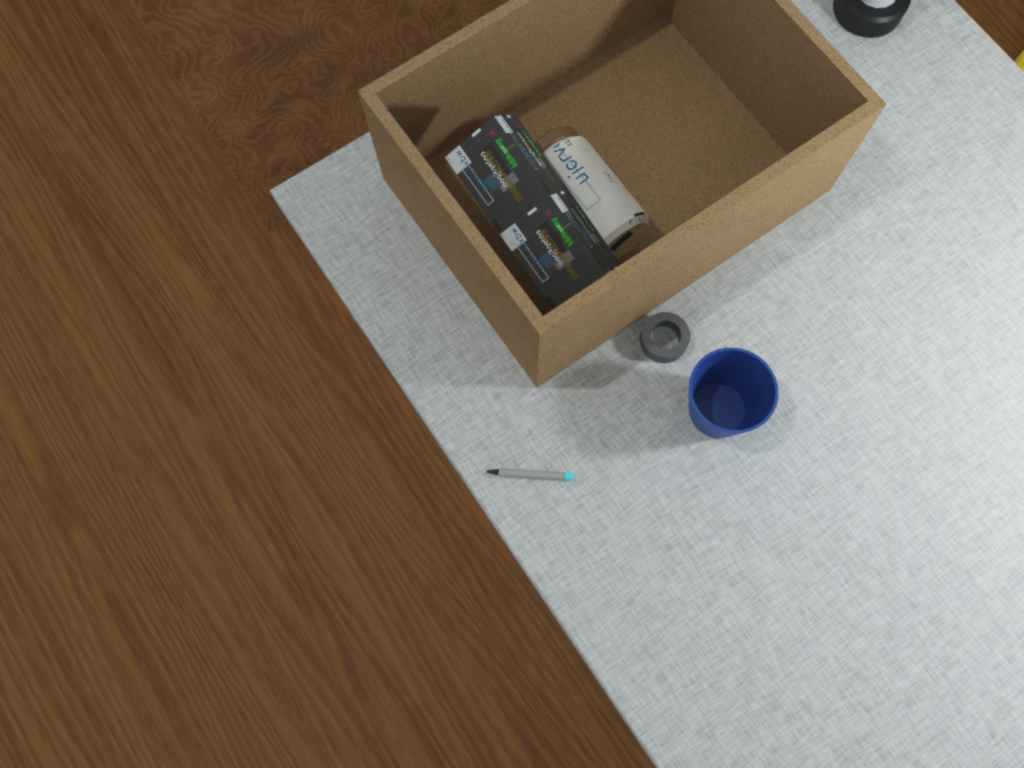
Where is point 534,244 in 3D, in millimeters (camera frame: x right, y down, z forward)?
(22, -134, 900)

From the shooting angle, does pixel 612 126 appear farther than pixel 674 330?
Yes

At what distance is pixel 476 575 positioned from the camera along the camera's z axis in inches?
63.86

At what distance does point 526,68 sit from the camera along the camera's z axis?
3.345 feet

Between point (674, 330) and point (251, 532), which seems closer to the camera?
point (674, 330)

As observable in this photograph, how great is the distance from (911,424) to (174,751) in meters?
1.264

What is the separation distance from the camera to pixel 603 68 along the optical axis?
3.572ft

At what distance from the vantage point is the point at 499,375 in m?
0.988

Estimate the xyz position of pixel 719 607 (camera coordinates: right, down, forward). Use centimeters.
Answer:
(20.4, 21.9, 91.9)

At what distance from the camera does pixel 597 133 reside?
1.065m

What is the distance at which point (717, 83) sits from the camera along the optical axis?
1.081m

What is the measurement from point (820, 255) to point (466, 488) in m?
0.833

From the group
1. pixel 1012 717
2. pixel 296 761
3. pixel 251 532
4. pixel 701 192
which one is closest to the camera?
pixel 1012 717

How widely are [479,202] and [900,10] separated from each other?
561mm

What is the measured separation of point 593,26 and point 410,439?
0.869 meters

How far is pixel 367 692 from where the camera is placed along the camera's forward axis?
1.570 metres

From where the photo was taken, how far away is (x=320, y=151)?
1.687m

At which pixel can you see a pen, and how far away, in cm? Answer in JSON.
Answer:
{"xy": [531, 474], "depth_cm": 95.0}
